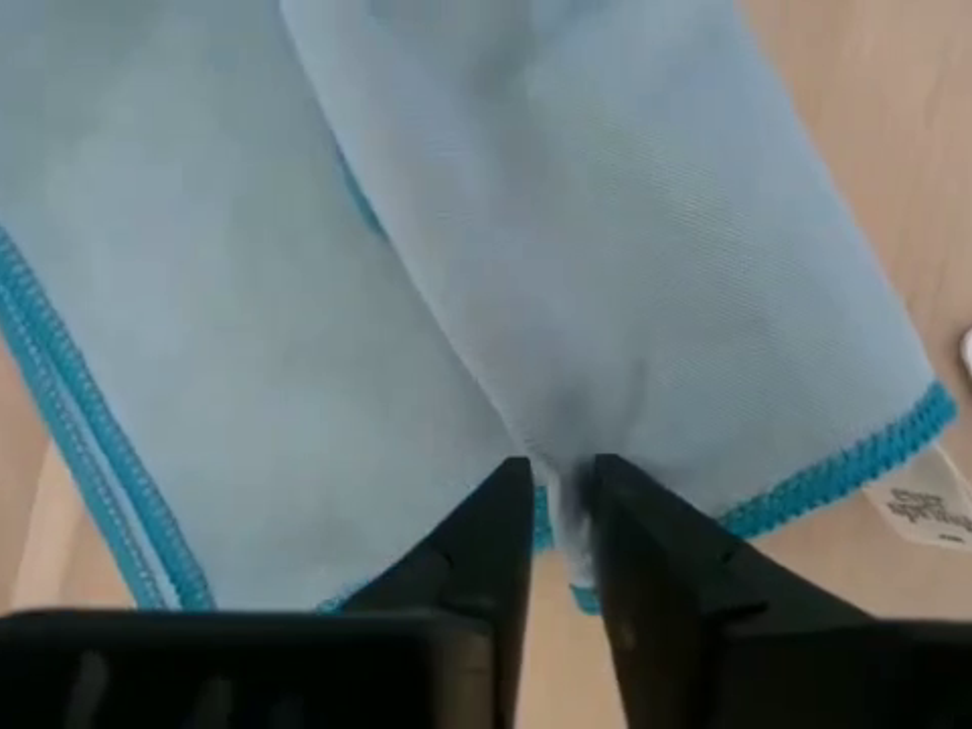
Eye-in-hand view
Which side of the frame should the arm head for if it wants to touch the white tag near (x=932, y=507): right or left? Right
Is the white tag near (x=932, y=507) farther from the left or right edge of the photo? Left
